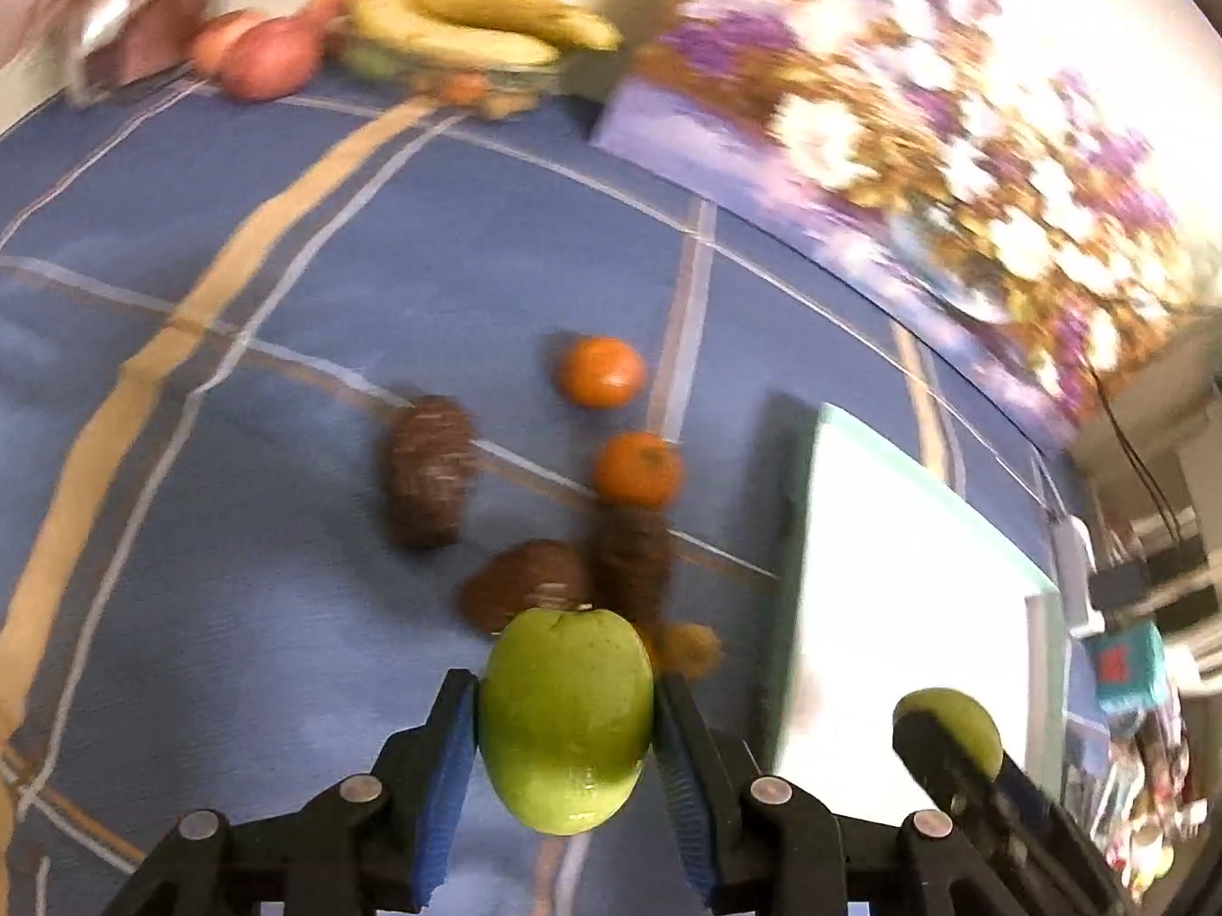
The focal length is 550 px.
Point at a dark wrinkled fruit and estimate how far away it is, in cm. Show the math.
Pixel: (541, 573)
Opposite edges: (459, 603), (587, 565)
Size in the image = sqrt((587 - 459)^2 + (603 - 565)^2) = 134 px
Real size ≈ 4.6 cm
Depth = focal length * real size / size in the image = 550 * 4.6 / 134 = 18.9 cm
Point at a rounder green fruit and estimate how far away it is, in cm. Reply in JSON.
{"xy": [566, 691], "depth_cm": 9.8}
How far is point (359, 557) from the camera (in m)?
0.187
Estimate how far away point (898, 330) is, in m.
0.382
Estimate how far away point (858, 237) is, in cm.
34.2
